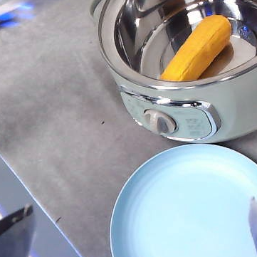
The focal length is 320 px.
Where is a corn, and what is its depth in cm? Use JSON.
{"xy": [197, 48], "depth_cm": 38.3}
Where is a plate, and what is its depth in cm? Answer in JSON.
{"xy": [196, 228], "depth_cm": 37.5}
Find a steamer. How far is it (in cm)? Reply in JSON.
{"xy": [210, 61], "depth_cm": 40.4}
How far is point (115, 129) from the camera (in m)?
0.485
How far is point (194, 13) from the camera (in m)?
0.451
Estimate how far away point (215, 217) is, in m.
0.372
